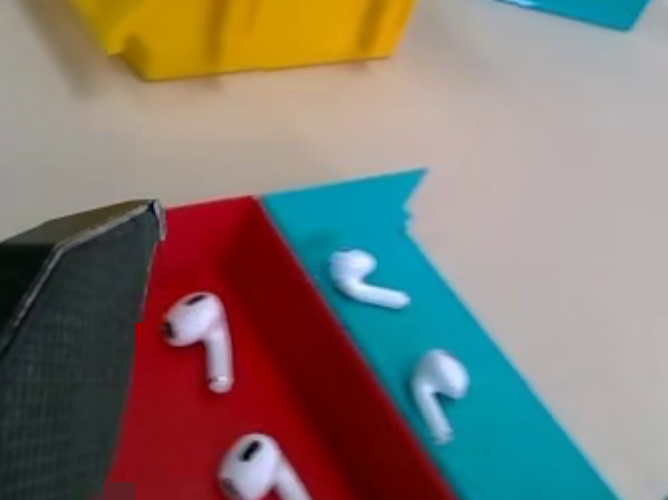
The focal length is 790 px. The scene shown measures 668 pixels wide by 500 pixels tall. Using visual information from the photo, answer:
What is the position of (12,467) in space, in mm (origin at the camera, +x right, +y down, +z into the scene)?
(-26, 18, 66)

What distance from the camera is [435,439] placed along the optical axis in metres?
0.252

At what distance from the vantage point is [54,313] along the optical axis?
0.072 m

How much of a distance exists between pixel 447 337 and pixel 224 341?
3.29 inches

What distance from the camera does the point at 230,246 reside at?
270 mm

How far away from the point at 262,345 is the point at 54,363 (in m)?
0.193

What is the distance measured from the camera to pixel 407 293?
0.975 feet

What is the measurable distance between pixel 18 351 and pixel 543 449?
0.746 ft

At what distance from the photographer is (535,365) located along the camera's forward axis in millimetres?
304

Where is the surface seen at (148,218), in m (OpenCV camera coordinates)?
(-0.023, -0.004, 0.100)

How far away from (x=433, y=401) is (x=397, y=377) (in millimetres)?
15

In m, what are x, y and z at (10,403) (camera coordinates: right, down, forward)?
(-0.026, 0.012, 0.065)

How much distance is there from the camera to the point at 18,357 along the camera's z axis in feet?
0.217

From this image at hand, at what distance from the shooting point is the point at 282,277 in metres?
0.256

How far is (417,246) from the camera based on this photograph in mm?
315

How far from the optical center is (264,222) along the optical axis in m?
0.259
